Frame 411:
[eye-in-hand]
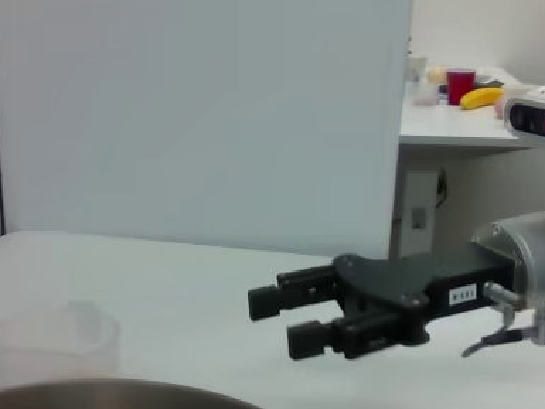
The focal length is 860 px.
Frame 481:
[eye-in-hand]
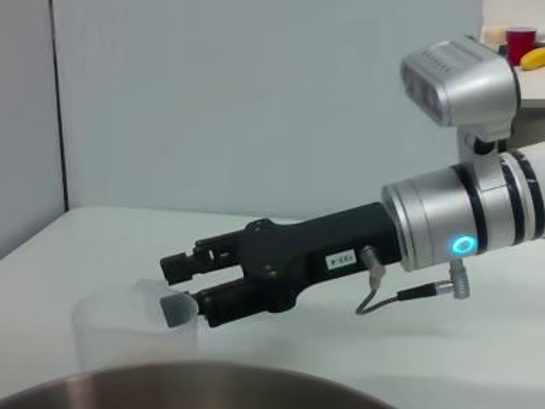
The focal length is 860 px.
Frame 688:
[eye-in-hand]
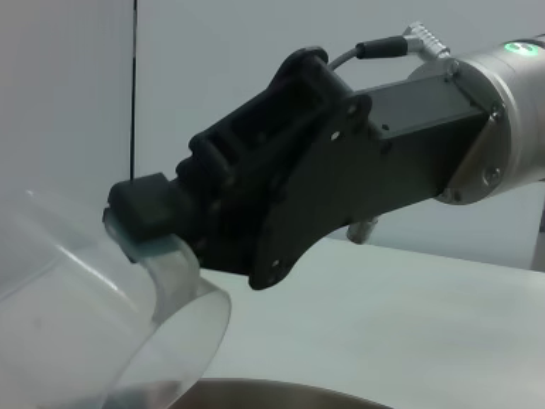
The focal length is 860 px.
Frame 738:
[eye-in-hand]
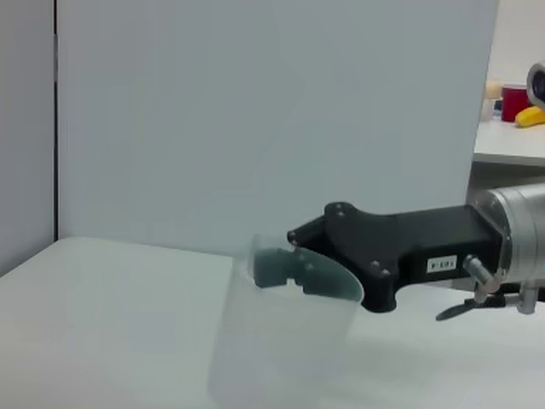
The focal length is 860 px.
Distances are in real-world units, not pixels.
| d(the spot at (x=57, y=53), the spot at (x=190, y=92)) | 13.4cm |
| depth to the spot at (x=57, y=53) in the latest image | 82.2cm |
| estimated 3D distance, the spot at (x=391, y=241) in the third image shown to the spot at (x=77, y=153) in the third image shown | 31.2cm |
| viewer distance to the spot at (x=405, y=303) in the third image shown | 70.9cm |
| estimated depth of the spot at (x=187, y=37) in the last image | 80.2cm |
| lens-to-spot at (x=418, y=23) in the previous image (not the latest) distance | 78.1cm |
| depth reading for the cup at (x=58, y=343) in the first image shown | 48.5cm |
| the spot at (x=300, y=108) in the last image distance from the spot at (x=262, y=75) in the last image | 4.6cm |
